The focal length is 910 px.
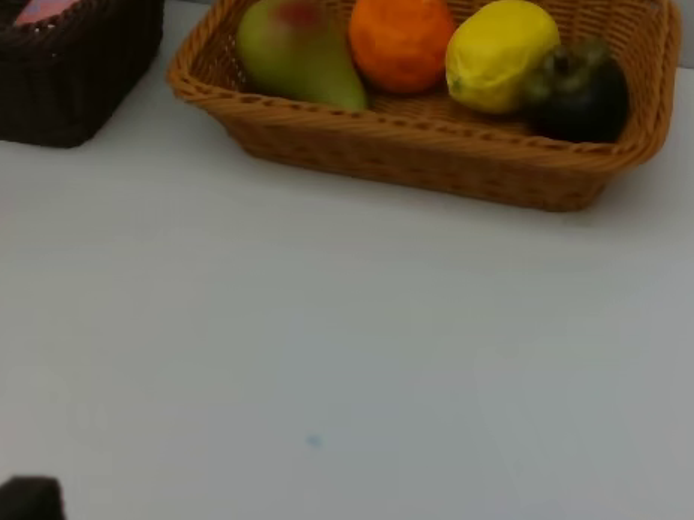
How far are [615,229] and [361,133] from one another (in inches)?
6.45

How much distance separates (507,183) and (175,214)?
19.8cm

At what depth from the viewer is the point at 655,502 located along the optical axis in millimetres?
412

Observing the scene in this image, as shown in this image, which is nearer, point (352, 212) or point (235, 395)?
point (235, 395)

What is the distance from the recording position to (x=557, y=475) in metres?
0.42

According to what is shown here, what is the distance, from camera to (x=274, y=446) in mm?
441

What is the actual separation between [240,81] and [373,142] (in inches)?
5.38

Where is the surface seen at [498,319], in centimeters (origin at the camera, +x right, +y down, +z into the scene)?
(8.3, 3.2, 49.3)

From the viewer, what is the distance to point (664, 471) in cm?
42.4

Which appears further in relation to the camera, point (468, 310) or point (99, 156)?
point (99, 156)

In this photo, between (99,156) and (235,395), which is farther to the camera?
(99,156)

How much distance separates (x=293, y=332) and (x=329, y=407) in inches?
2.08

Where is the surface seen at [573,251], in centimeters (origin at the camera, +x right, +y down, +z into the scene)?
(13.3, -0.5, 52.7)

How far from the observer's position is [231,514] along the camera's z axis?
1.364ft

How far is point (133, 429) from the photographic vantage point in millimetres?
449

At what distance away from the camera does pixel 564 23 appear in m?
0.64

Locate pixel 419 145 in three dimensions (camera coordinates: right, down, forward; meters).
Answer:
(0.040, -0.063, 0.505)

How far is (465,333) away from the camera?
1.595ft

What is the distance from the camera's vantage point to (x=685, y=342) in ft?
1.57

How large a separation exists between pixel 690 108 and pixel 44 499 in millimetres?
588

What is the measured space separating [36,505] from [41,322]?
1.309ft
